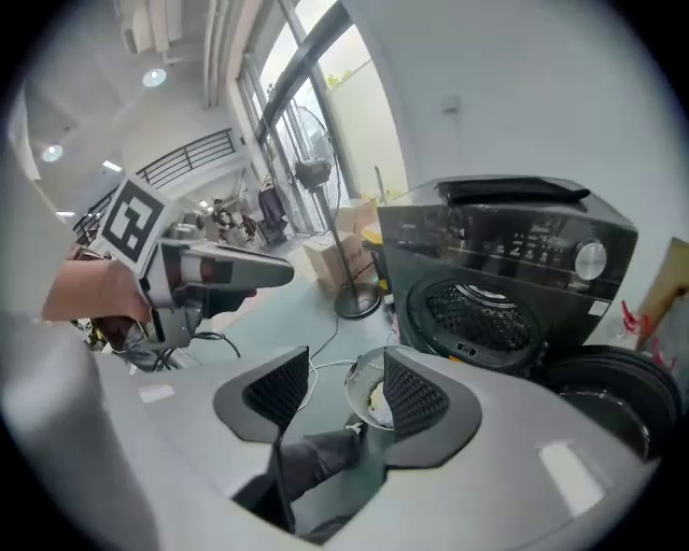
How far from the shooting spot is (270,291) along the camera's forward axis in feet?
6.291

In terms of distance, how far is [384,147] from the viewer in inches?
48.23

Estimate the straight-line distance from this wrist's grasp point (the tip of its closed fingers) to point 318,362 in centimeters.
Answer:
102.2

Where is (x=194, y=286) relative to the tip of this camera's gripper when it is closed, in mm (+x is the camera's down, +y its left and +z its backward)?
(-37, 141, -18)

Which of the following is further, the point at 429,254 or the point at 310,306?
the point at 310,306

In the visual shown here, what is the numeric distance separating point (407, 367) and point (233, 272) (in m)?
0.149

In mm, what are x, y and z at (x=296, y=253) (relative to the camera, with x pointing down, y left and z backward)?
(-297, 854, -2733)

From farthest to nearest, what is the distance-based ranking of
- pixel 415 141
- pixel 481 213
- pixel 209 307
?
pixel 415 141 → pixel 481 213 → pixel 209 307

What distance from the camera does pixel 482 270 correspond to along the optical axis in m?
0.276

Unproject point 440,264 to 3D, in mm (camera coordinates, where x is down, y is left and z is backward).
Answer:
(-15, -224, -353)

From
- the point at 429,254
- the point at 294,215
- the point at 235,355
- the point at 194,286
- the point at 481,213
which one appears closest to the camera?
the point at 194,286

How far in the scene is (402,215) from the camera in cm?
37.4

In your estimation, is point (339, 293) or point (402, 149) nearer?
point (402, 149)

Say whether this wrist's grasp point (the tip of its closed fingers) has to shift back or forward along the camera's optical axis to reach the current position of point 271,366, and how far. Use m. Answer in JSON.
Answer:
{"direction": "back", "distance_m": 0.031}

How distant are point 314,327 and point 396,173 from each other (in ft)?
4.897

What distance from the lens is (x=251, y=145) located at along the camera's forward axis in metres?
2.762

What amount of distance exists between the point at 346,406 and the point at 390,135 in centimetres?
191.8

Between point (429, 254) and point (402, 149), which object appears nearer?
point (429, 254)

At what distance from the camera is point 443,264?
1.141 feet

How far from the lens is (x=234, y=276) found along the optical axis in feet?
0.416

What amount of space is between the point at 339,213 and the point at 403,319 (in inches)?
47.38

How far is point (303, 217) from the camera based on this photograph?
10.307 ft

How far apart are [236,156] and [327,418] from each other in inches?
207.85

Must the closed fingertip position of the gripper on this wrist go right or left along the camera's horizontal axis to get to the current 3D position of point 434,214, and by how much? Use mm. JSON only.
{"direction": "right", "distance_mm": 191}

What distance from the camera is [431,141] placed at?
732mm

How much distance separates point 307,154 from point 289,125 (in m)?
0.613

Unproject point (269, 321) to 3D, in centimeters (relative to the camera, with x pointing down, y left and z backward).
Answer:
(48.9, 73.7, -144.9)
